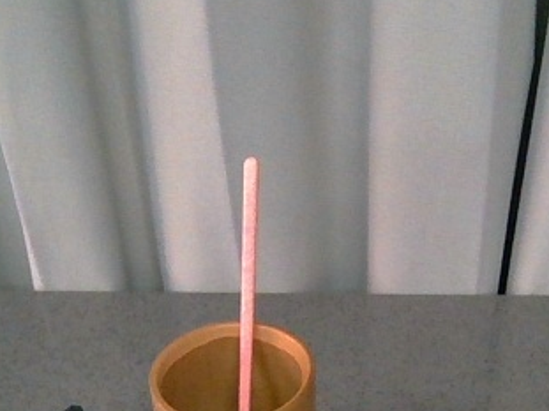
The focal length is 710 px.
**Question:** Less than 1 m between the lens and the spot at 64,219?
**Answer:** yes

**Question:** Less than 1.4 m between the lens and the spot at 489,265?
**Answer:** yes

**Question:** Less than 2 m between the lens and the spot at 9,302?
**Answer:** yes

**Question:** Less than 0.73 m between the lens and the spot at 470,112?
**Answer:** yes

**Question:** Less than 1 m between the lens and the spot at 113,37?
**Answer:** yes

